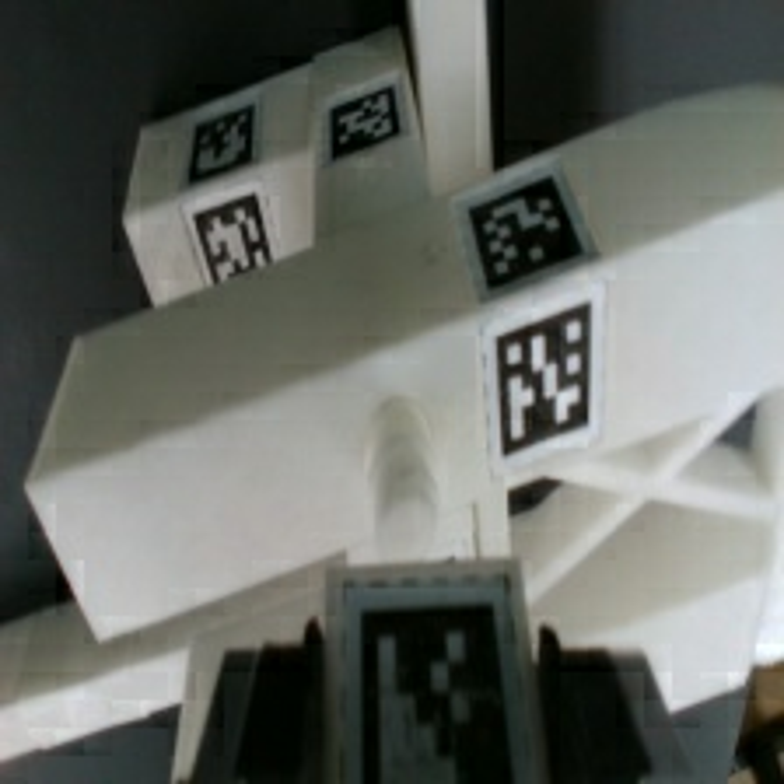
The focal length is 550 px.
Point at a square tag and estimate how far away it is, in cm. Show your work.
Location: (526, 225)
Endpoints: (468, 247), (574, 203)
Apparent size = sqrt((574 - 468)^2 + (247 - 203)^2) = 115 px
Actual size ≈ 2.4 cm
Distance = focal length * actual size / apparent size = 550 * 2.4 / 115 = 11.5 cm
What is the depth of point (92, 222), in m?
0.205
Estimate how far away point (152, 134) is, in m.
0.188
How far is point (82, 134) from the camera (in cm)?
19.3
